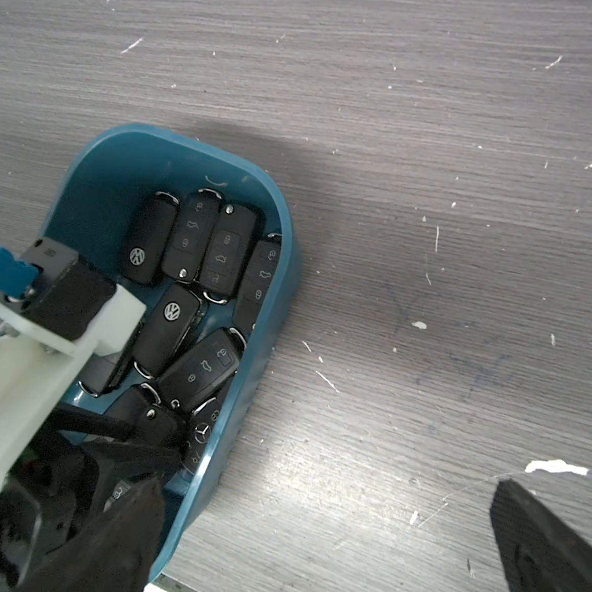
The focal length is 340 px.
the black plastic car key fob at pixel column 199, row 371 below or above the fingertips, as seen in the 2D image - Above.
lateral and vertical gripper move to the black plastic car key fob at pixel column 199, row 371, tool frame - Left: 96 millimetres, down: 59 millimetres.
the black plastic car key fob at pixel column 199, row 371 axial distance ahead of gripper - 128 millimetres.
